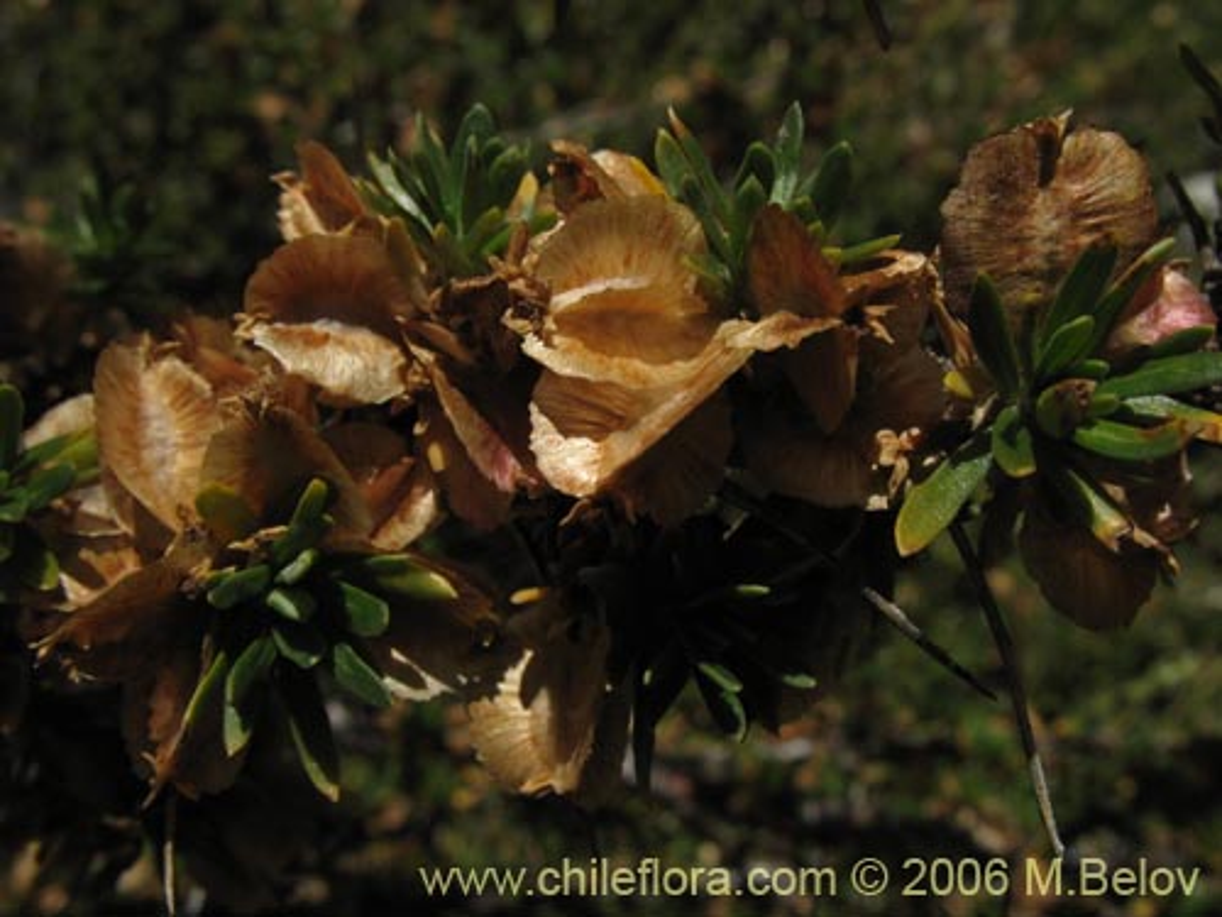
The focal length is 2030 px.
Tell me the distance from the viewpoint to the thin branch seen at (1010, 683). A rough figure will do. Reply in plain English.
I'd estimate 15 centimeters.
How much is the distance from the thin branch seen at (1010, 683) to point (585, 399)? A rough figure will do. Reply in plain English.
Approximately 4 centimeters.
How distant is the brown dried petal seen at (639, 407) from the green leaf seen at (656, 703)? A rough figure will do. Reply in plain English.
About 3 centimeters apart.
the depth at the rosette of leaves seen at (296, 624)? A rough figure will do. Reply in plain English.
Depth: 16 centimeters.
